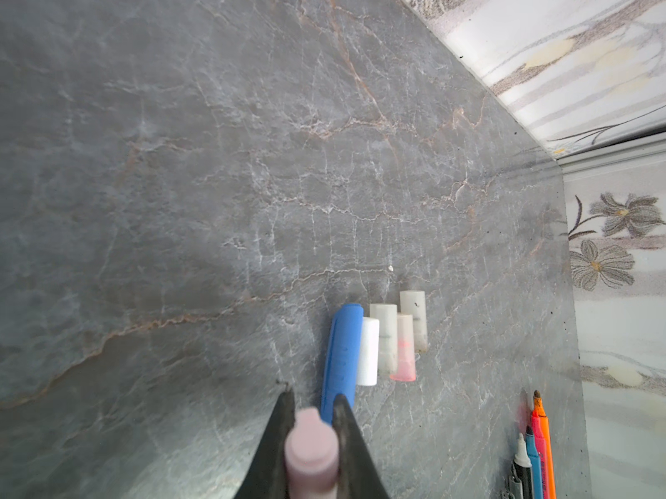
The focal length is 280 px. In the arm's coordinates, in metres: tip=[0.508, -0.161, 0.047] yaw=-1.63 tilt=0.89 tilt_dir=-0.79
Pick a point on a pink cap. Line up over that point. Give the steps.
Pink cap: pixel (311, 453)
Where the gripper would land: (263, 383)
Error right in the picture ≈ -0.017 m (measured parallel to the ground, though from here the point appears right of the landing spot)
Error up in the picture ≈ 0.000 m
Picture right, in the arm's axes = (cos(yaw), sin(yaw)) = (cos(-1.63), sin(-1.63)) = (-0.059, -0.998)
Picture up, in the arm's axes = (-sin(yaw), cos(yaw)) = (0.998, -0.059)
Move = error right * picture right + error up * picture up = -0.017 * (-0.059, -0.998) + 0.000 * (0.998, -0.059) = (0.001, 0.017) m
Goal = tip + move = (0.508, -0.161) + (0.001, 0.017) = (0.509, -0.144) m
Distance to move = sqrt(0.001^2 + 0.017^2) = 0.017 m
Lined up already (within 0.02 m)? 0.017 < 0.02, so yes
